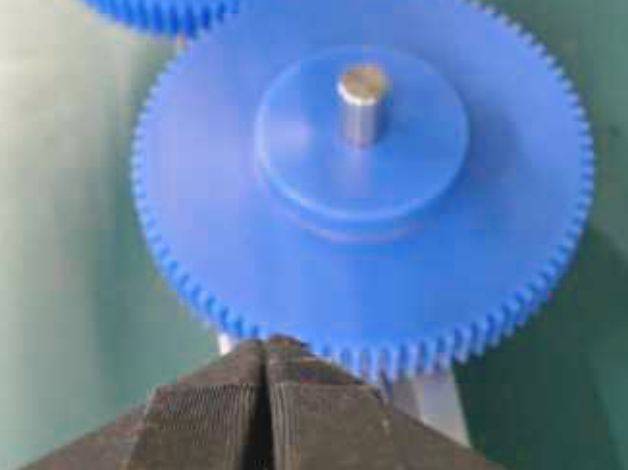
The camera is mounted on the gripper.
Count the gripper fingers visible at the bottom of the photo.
two
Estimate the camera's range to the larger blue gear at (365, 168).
31.3 cm.
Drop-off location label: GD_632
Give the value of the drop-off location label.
GD_632
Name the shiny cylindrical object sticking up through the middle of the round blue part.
a metal shaft
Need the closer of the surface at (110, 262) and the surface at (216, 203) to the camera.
The surface at (216, 203).
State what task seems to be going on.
assembling gears
